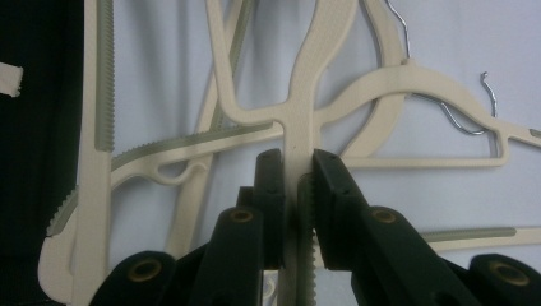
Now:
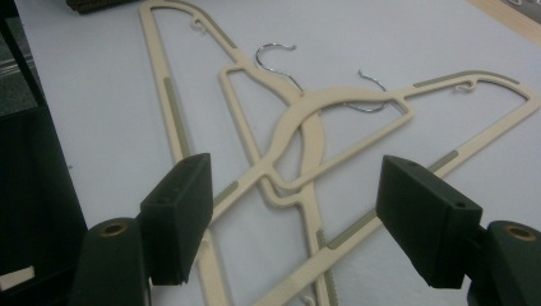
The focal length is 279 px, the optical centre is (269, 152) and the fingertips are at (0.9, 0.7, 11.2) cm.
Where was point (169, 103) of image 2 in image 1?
out of view
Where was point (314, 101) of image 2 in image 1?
[411, 79]
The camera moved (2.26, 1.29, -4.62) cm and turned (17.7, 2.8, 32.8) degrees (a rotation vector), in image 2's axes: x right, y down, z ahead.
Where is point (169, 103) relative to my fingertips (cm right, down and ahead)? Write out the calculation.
Match in image 1: out of view, so can't triangulate
Depth ≈ 25.0 cm
Right of the camera = (x - centre x) · depth / focal length = (169 - 269) · 25.0 / 279 = -9.0 cm
Down from the camera = (y - centre y) · depth / focal length = (103 - 152) · 25.0 / 279 = -4.4 cm
Offset = (right, down, depth) - fingertips = (-9.0, -4.4, 25.0) - (0.9, 0.7, 11.2) = (-9.9, -5.1, 13.8) cm
If I closed now, would that point be between the fingertips? no
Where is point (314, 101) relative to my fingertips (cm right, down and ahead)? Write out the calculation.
Match in image 1: (411, 79)
Lens distortion: small
Corrected for the turn = (411, 79) rotated by (-17.7, -2.8, -32.8) degrees = (352, 107)
Parallax in x = 352 - 314 = 38 px
Pixels from centre = 352 - 269 = 83 px
Depth = (focal length · move right - pixels from centre · move ahead) / parallax = (279 · 2.26 - 83 · (-4.62)) / 38 = (630.54 - (-383.46)) / 38 = 1014 / 38 = 26.7 cm
Right of the camera = (x - centre x) · depth / focal length = (314 - 269) · 26.7 / 279 = 4.3 cm
Down from the camera = (y - centre y) · depth / focal length = (101 - 152) · 26.7 / 279 = -4.9 cm
Offset = (right, down, depth) - fingertips = (4.3, -4.9, 26.7) - (0.9, 0.7, 11.2) = (3.4, -5.6, 15.5) cm
If I closed now, would that point be between the fingertips? no
